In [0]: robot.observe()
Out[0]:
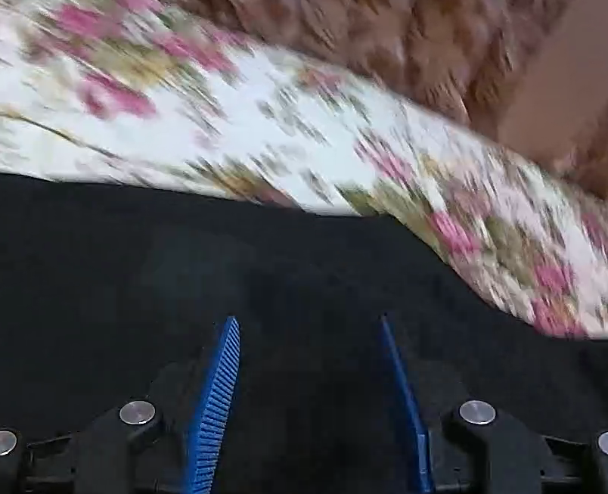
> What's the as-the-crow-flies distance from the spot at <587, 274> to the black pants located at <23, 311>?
450mm
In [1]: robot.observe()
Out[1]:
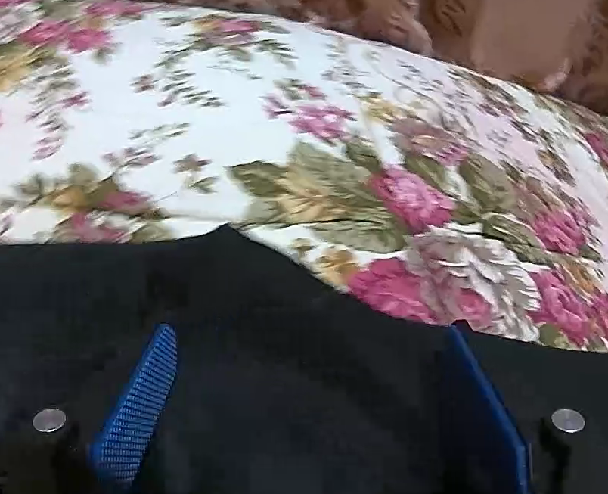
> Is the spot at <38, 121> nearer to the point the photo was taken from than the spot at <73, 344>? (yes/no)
no
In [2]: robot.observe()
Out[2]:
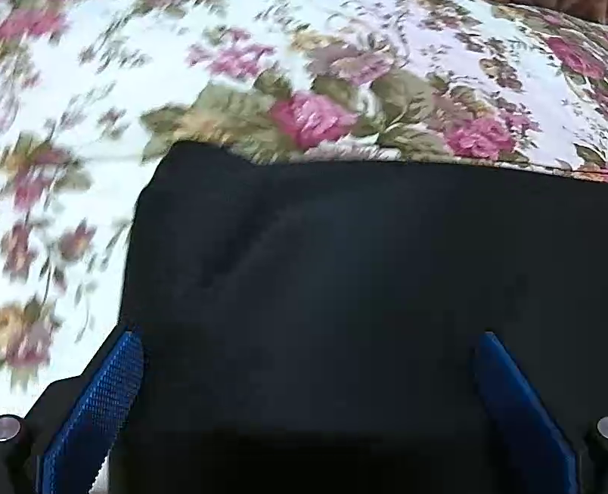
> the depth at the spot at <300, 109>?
256mm
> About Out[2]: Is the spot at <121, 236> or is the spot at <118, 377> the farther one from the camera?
the spot at <121, 236>
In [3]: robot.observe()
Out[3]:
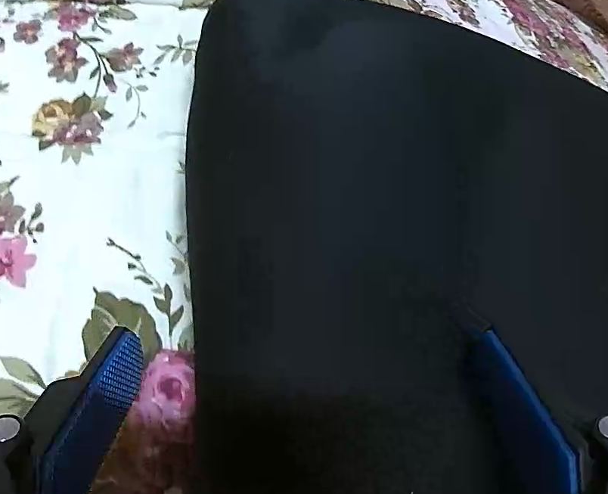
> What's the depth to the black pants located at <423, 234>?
133mm
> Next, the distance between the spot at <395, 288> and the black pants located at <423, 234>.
20mm
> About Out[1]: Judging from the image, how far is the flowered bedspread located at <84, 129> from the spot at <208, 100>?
74mm
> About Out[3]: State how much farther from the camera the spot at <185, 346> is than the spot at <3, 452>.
75mm
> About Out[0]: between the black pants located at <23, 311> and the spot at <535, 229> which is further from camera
the spot at <535, 229>
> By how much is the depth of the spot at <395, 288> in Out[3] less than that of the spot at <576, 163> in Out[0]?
472mm
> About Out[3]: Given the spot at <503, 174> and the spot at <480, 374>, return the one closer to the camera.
the spot at <480, 374>
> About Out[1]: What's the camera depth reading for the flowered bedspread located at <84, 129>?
207mm
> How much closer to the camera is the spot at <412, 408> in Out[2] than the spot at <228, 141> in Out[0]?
168mm
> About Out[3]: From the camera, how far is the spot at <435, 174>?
143mm
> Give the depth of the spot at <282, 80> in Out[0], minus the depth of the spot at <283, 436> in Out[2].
274mm
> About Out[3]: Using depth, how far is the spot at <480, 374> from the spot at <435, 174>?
65mm
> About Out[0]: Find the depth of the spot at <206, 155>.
270mm
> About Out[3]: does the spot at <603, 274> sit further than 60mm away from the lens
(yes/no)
yes
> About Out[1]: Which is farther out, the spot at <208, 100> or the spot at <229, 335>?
the spot at <208, 100>
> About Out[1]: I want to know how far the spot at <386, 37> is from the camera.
419mm
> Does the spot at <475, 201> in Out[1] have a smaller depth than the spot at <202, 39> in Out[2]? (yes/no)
yes
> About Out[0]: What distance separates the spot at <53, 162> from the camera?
217mm
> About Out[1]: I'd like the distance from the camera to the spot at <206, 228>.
181mm
